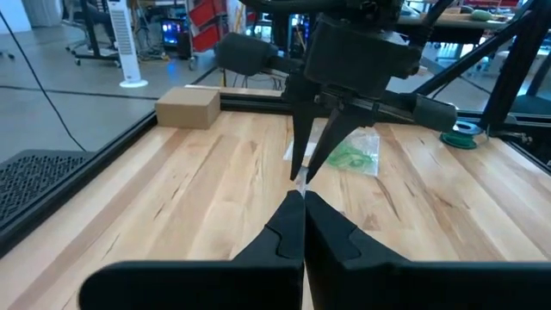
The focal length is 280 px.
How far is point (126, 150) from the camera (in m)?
0.479
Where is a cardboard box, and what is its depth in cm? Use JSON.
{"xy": [188, 106], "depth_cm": 54.4}
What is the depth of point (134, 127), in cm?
52.1
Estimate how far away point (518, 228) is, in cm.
35.3
